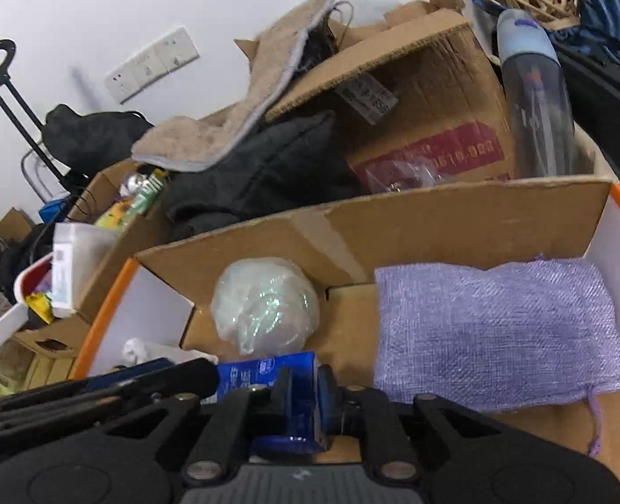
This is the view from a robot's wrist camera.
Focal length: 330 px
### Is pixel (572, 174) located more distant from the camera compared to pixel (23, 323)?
No

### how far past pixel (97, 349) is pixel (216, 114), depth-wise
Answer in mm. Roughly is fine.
510 millimetres

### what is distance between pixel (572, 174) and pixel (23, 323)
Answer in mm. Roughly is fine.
602 millimetres

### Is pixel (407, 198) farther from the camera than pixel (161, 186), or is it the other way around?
Pixel (161, 186)

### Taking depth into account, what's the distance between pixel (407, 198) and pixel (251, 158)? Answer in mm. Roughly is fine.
123 millimetres

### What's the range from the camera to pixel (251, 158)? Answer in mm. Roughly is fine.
236 millimetres

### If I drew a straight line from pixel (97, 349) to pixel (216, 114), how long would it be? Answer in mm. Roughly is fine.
639 millimetres

